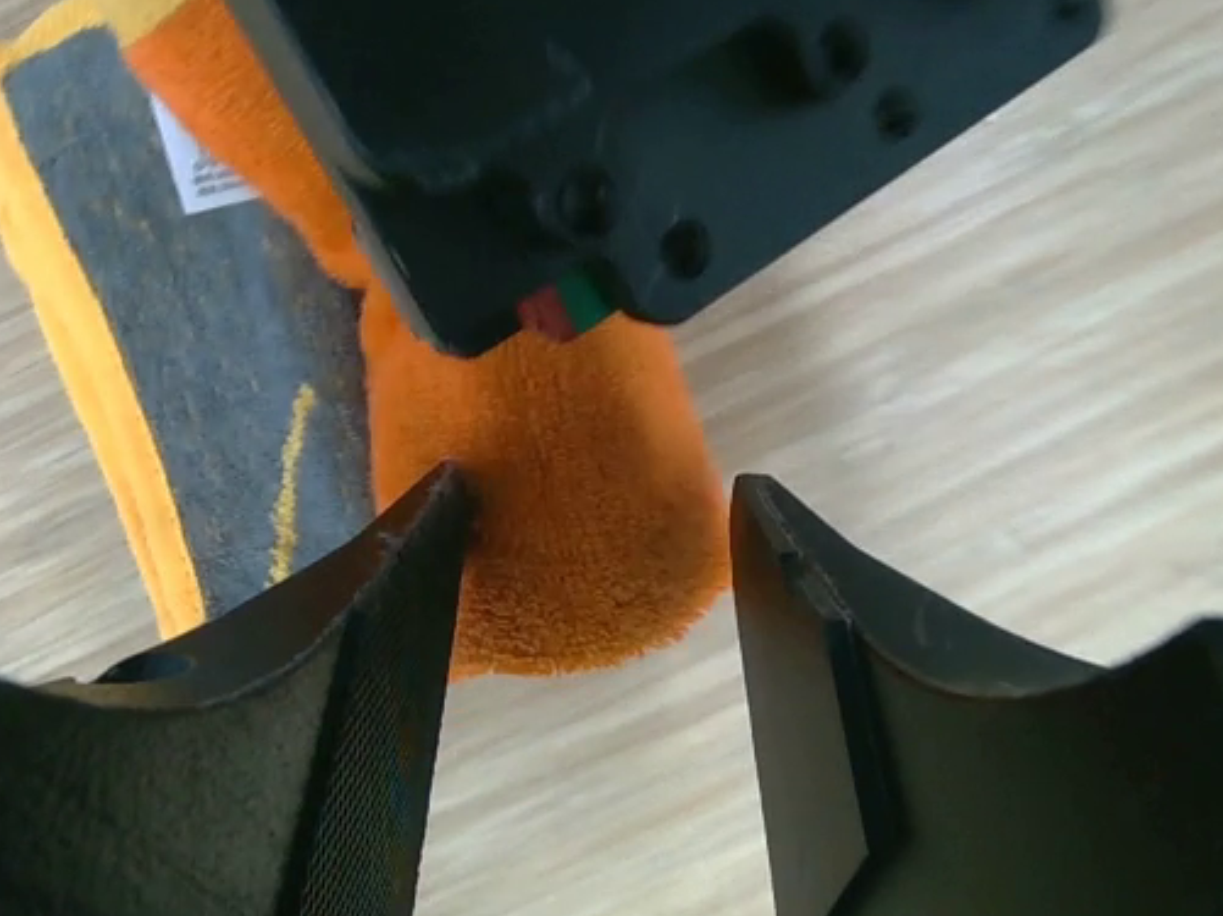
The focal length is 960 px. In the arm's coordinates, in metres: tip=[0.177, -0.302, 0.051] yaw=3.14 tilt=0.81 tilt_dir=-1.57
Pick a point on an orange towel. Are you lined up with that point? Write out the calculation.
Orange towel: pixel (601, 555)
Spot straight below the gripper: (605, 493)
Offset right in the image ≈ -0.001 m
Offset up in the image ≈ -0.010 m
Image right, in the arm's axes = (cos(yaw), sin(yaw)) = (cos(3.14), sin(3.14)) = (-1.000, 0.002)
Image up, in the arm's axes = (-sin(yaw), cos(yaw)) = (-0.002, -1.000)
Move = offset right × image right + offset up × image up = -0.001 × (-1.000, 0.002) + (-0.010) × (-0.002, -1.000) = (0.001, 0.010) m
Goal = tip + move = (0.177, -0.302) + (0.001, 0.010) = (0.178, -0.292) m
Distance to move = √(0.001² + 0.010²) = 0.010 m
Lined up (within 0.02 m)? 0.010 < 0.02, so yes
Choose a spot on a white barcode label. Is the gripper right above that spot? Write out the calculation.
White barcode label: pixel (203, 186)
Spot straight below the gripper: (605, 493)
Offset right in the image ≈ -0.071 m
Offset up in the image ≈ 0.051 m
Image right, in the arm's axes = (cos(yaw), sin(yaw)) = (cos(3.14), sin(3.14)) = (-1.000, 0.002)
Image up, in the arm's axes = (-sin(yaw), cos(yaw)) = (-0.002, -1.000)
Move = offset right × image right + offset up × image up = -0.071 × (-1.000, 0.002) + 0.051 × (-0.002, -1.000) = (0.071, -0.051) m
Goal = tip + move = (0.177, -0.302) + (0.071, -0.051) = (0.248, -0.353) m
Distance to move = √(0.071² + (-0.051)²) = 0.087 m
Lined up (within 0.02 m)? 0.087 ≥ 0.02, so no
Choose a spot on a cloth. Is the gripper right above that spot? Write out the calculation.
Cloth: pixel (220, 389)
Spot straight below the gripper: (605, 493)
Offset right in the image ≈ -0.070 m
Offset up in the image ≈ 0.014 m
Image right, in the arm's axes = (cos(yaw), sin(yaw)) = (cos(3.14), sin(3.14)) = (-1.000, 0.002)
Image up, in the arm's axes = (-sin(yaw), cos(yaw)) = (-0.002, -1.000)
Move = offset right × image right + offset up × image up = -0.070 × (-1.000, 0.002) + 0.014 × (-0.002, -1.000) = (0.070, -0.014) m
Goal = tip + move = (0.177, -0.302) + (0.070, -0.014) = (0.247, -0.316) m
Distance to move = √(0.070² + (-0.014)²) = 0.071 m
Lined up (within 0.02 m)? 0.071 ≥ 0.02, so no
